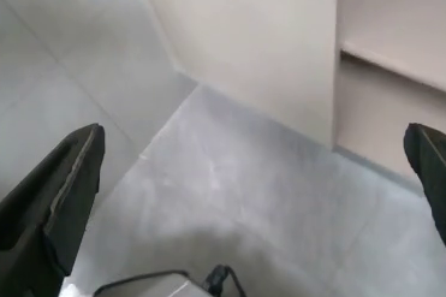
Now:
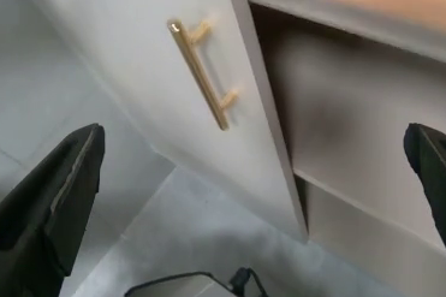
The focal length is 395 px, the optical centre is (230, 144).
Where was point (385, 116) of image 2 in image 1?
[428, 2]
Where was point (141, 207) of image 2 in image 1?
[162, 127]
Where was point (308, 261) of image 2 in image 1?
[328, 176]
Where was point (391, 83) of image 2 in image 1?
out of view
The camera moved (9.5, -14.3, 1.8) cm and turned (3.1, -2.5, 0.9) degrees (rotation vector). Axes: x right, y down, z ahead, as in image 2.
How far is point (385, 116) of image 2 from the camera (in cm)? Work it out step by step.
In image 1: (428, 2)
Lens distortion: small
Without the rotation = (428, 2) rotated by (-3.1, 2.5, -0.9) degrees = (444, 20)
Disparity in y = 20 - 116 = -96 px
Pixels from centre = 20 - 144 = -124 px
Depth = (focal length * move down - pixels from centre * move ahead) / disparity = (395 * (-14.3) - (-124) * 1.8) / (-96) = (-5648.5 - (-223.2)) / (-96) = -5425.3 / (-96) = 56.5 cm
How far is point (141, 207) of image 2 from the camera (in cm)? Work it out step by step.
In image 1: (162, 127)
Lens distortion: small
Without the rotation = (162, 127) rotated by (-3.1, 2.5, -0.9) degrees = (180, 149)
Disparity in y = 149 - 207 = -58 px
Pixels from centre = 149 - 144 = 5 px
Depth = (focal length * move down - pixels from centre * move ahead) / disparity = (395 * (-14.3) - 5 * 1.8) / (-58) = (-5648.5 - 9) / (-58) = -5657.5 / (-58) = 97.5 cm
